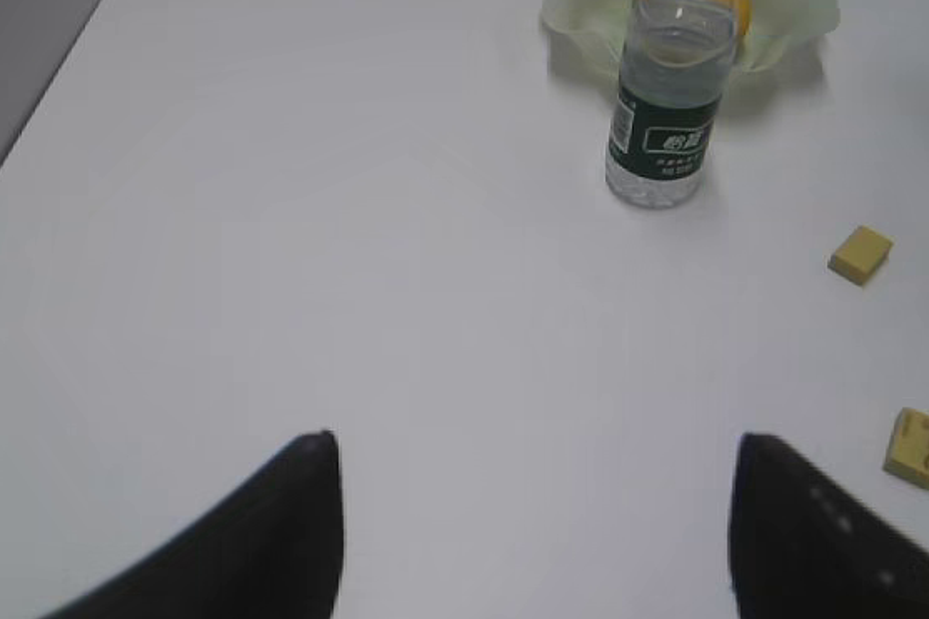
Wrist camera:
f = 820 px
To align with the stationary gripper, must the bottle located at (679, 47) move right?
A) No
B) Yes
Answer:
A
Select right or left: where is the bottle relative to the small yellow eraser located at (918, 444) in the photo?
A) left
B) right
Answer:
A
In the displayed image, does the small yellow eraser lie down or up relative to the bottle?
A) down
B) up
Answer:
A
